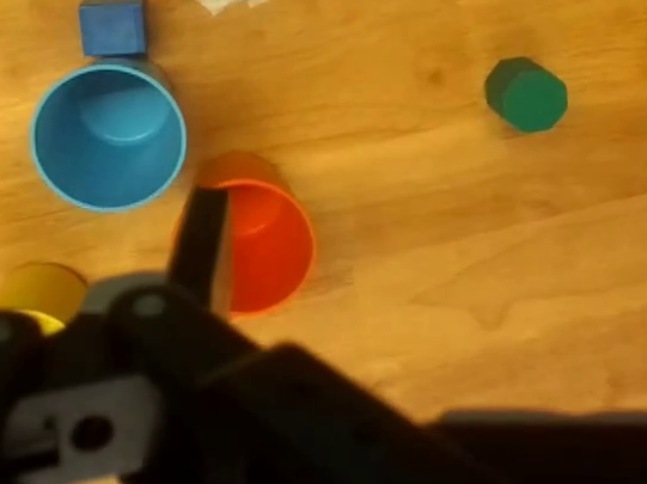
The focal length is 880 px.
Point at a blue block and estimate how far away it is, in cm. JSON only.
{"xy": [115, 28], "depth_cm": 48.2}
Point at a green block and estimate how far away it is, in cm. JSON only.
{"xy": [530, 97], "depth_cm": 50.5}
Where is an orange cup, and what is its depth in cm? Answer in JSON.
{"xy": [274, 245], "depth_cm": 52.6}
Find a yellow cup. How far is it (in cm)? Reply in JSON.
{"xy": [38, 292], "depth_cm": 49.5}
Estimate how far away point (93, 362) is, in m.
0.111
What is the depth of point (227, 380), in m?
0.093
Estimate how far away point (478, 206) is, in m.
0.562
